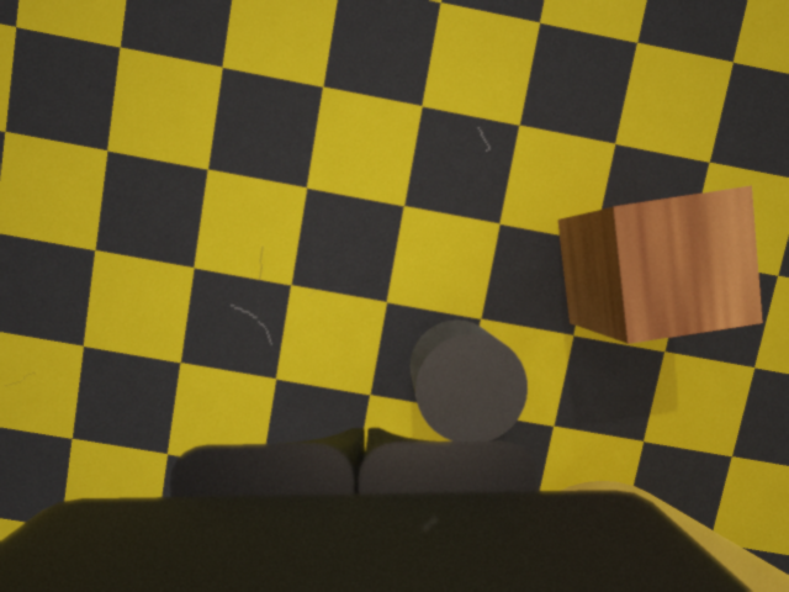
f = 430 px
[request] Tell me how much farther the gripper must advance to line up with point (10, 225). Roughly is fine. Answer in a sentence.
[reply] I'd say 3 cm.
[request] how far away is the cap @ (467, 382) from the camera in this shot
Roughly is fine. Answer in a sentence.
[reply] The camera is 11 cm from the cap @ (467, 382).
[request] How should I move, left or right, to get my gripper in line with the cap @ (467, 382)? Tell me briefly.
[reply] The cap @ (467, 382)? right.
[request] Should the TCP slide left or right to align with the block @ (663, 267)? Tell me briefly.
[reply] Right, I think.
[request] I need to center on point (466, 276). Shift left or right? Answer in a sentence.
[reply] The answer is right.
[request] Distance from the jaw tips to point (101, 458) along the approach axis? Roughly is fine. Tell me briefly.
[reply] Estimated 3 cm.
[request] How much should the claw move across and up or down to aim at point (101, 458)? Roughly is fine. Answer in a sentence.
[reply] Move the gripper 8 cm to the left and 1 cm down.
